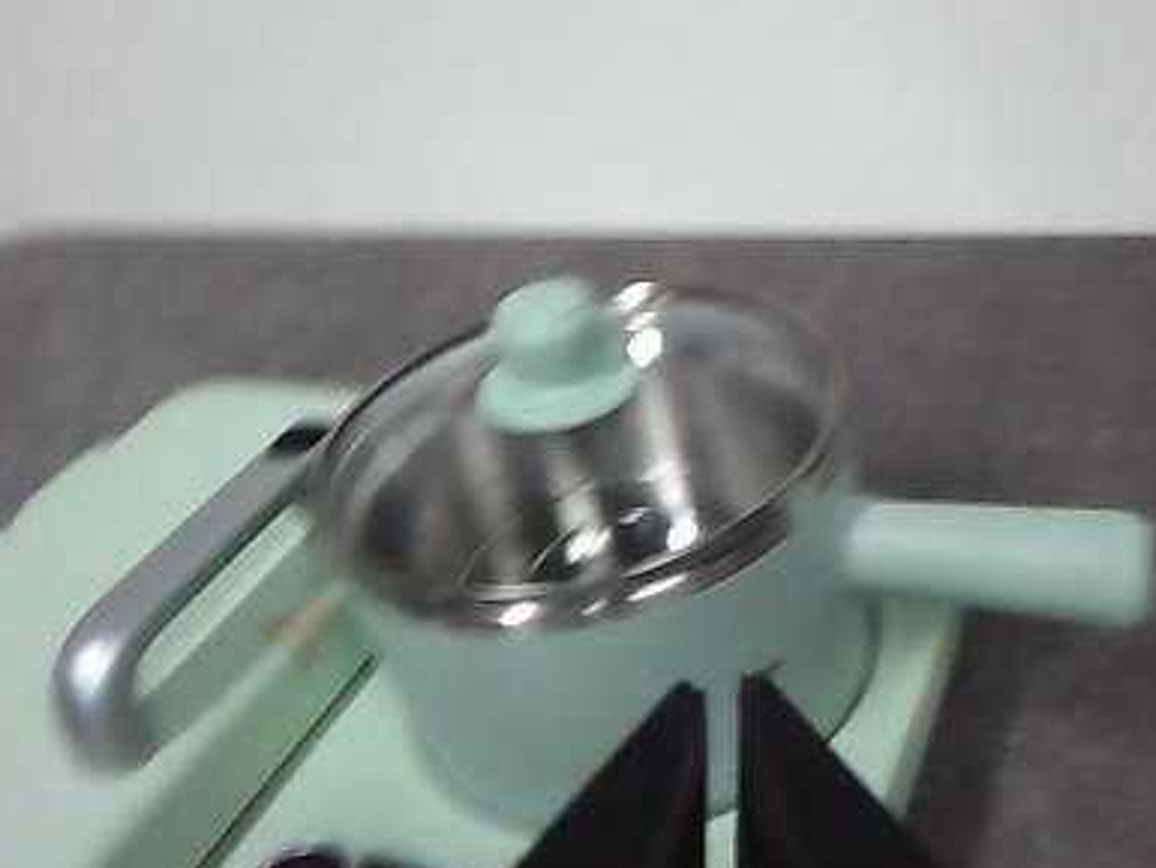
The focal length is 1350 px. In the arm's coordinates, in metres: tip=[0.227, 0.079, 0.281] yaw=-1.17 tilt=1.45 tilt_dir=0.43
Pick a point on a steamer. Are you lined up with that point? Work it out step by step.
Steamer: at (599, 647)
Going straight down, the gripper lands: below the image
Gap right in the image ~ -0.056 m
Gap up in the image ~ 0.177 m
Image right, in the arm's axes = (cos(yaw), sin(yaw)) = (cos(-1.17), sin(-1.17)) = (0.390, -0.921)
Image up, in the arm's axes = (-sin(yaw), cos(yaw)) = (0.921, 0.390)
Move = gap right * image right + gap up * image up = -0.056 * (0.390, -0.921) + 0.177 * (0.921, 0.390) = (0.141, 0.121) m
New position = tip + move = (0.227, 0.079) + (0.141, 0.121) = (0.368, 0.200) m
Length of the move = sqrt(0.141**2 + 0.121**2) = 0.186 m
Lined up (within 0.02 m)? 0.186 >= 0.02, so no
